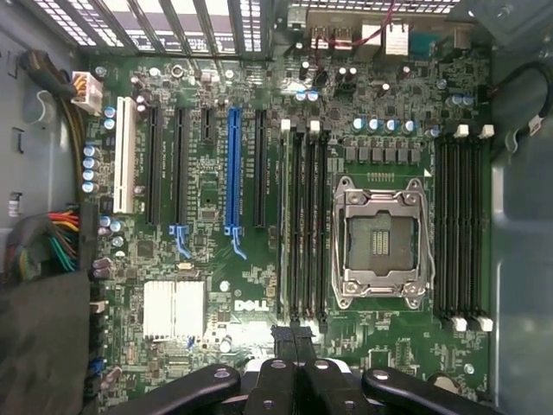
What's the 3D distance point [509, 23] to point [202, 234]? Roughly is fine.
around 25 centimeters
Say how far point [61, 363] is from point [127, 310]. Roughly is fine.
around 6 centimeters
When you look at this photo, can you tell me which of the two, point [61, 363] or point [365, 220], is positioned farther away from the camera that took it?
point [365, 220]
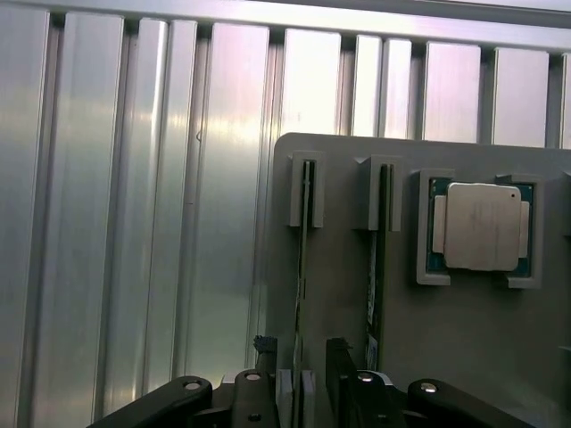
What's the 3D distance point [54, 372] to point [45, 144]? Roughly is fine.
around 12 centimeters
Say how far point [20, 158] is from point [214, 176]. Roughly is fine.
around 10 centimeters
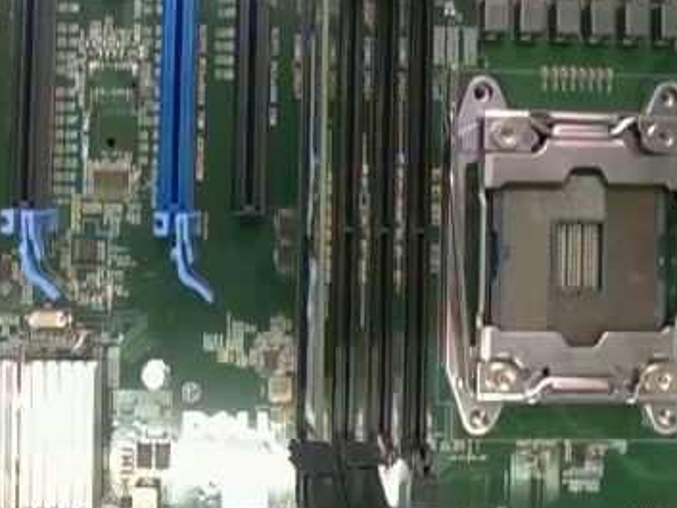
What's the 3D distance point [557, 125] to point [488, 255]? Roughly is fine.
around 4 centimeters
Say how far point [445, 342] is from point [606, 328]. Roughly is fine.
around 5 centimeters
